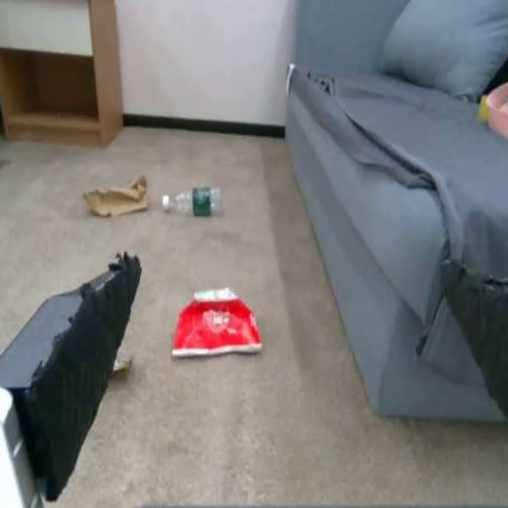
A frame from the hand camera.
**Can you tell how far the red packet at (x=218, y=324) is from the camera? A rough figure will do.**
Approximately 68 centimetres

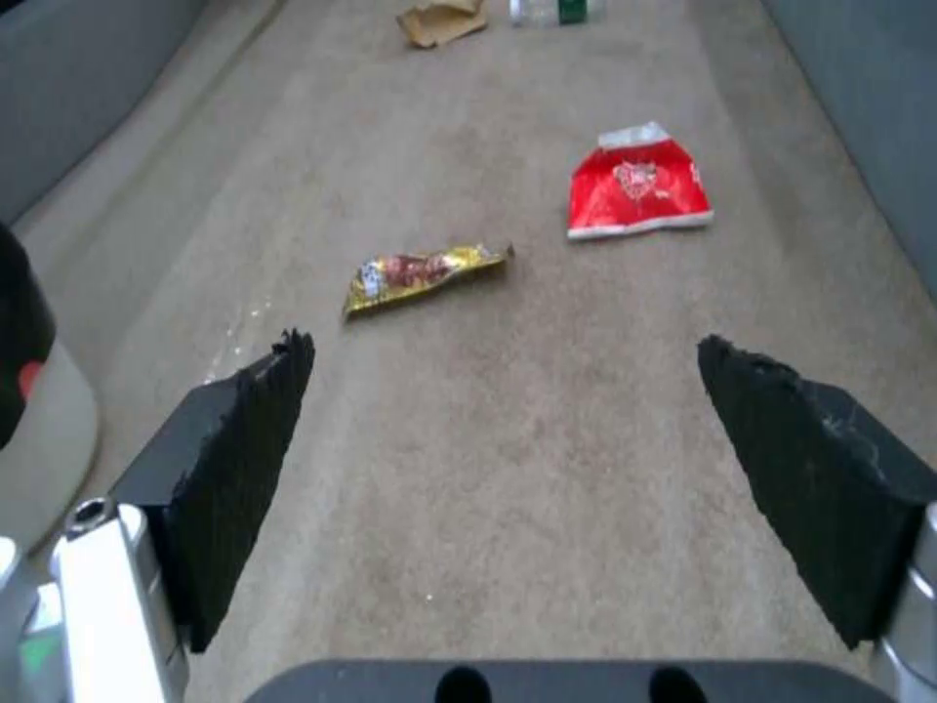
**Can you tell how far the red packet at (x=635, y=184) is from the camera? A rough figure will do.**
Approximately 55 centimetres

